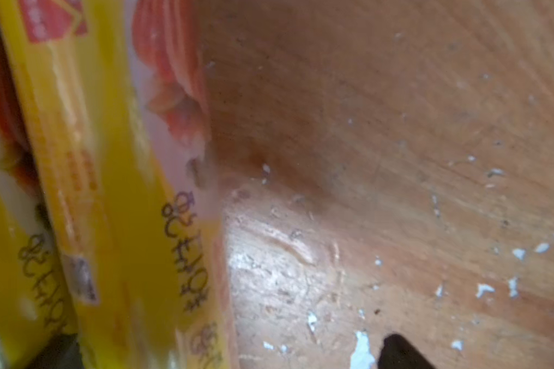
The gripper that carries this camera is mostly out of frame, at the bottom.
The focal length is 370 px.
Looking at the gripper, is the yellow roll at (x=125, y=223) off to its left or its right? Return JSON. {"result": "left"}
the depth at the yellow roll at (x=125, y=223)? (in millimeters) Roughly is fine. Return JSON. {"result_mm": 76}
